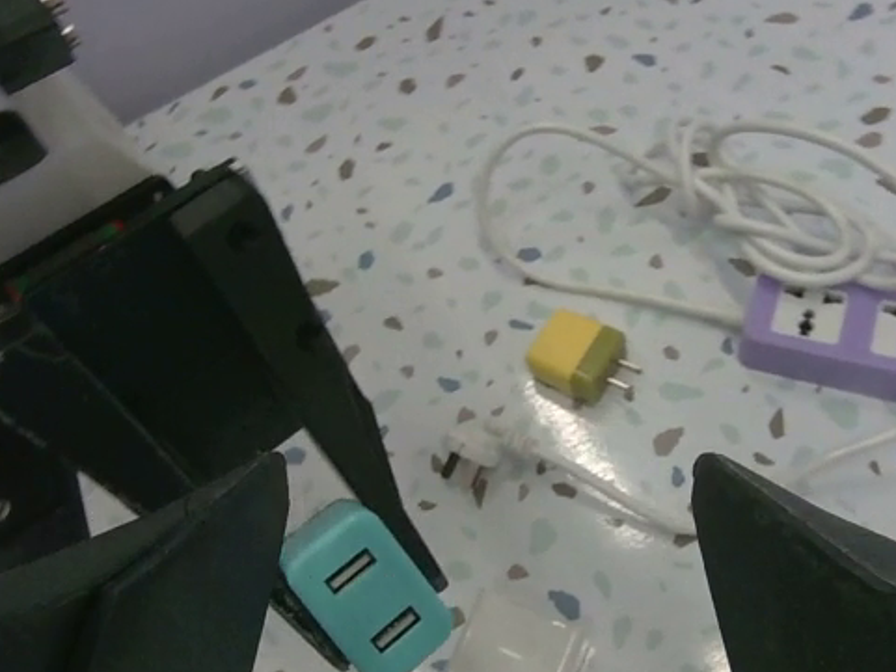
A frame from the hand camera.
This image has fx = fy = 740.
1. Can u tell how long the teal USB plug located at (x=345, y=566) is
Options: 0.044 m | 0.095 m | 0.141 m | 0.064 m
0.044 m
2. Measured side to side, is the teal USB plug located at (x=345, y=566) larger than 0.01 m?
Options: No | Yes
Yes
